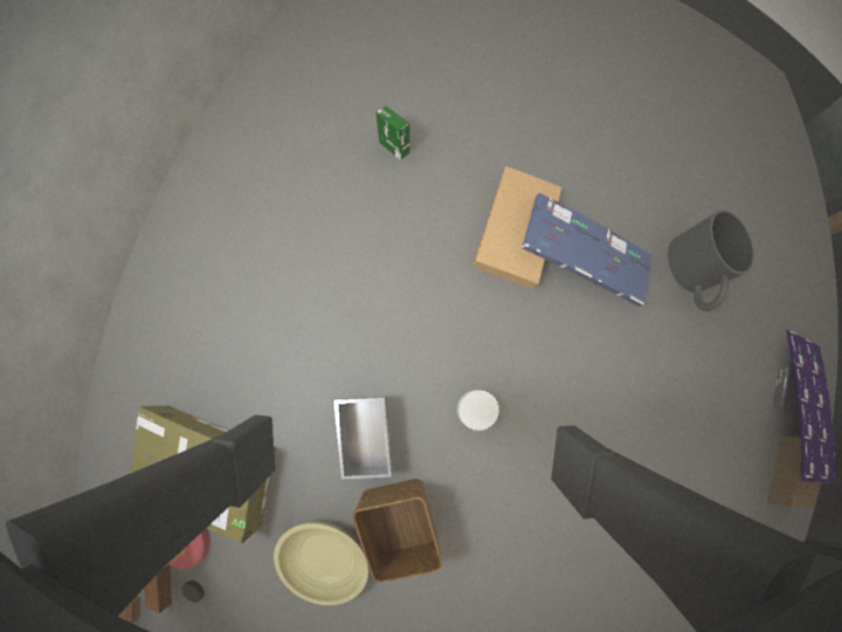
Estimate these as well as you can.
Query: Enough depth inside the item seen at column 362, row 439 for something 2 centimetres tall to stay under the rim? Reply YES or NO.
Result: YES
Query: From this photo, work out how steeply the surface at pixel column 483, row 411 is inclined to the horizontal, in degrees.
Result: 0
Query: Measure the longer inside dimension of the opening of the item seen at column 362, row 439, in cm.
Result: 7
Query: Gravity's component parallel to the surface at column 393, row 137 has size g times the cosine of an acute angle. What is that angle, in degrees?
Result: 0
